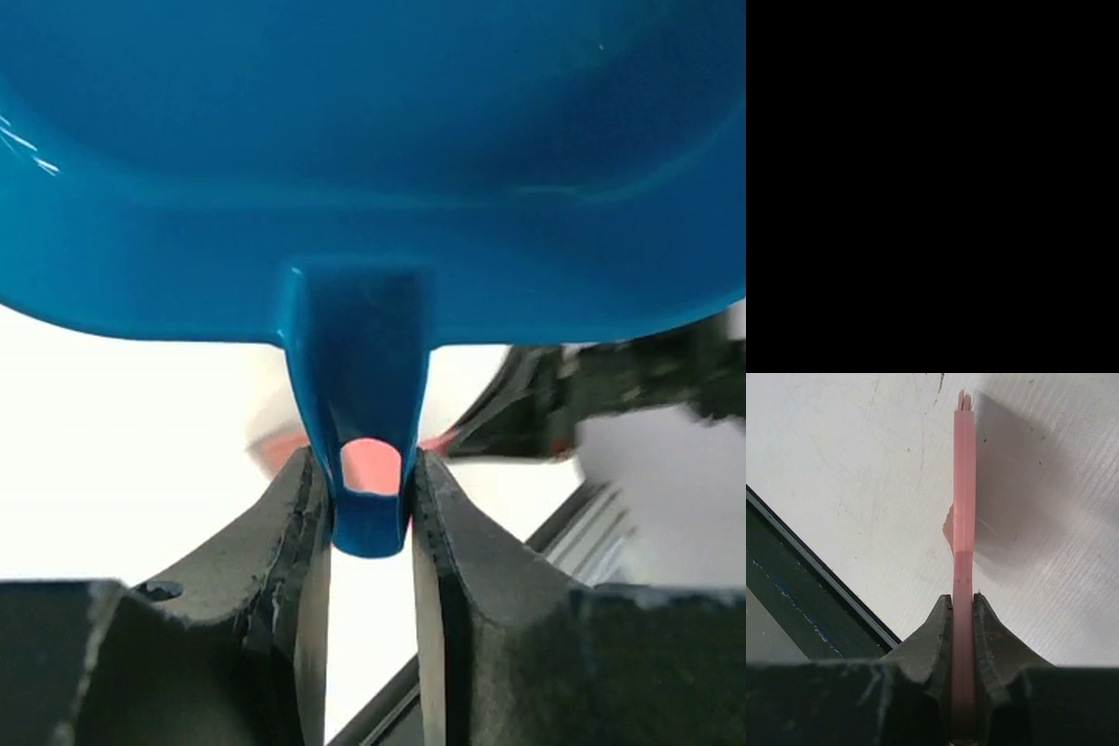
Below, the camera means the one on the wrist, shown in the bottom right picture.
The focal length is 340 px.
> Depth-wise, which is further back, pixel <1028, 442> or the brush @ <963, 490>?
Pixel <1028, 442>.
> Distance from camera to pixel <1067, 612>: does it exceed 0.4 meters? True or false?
False.
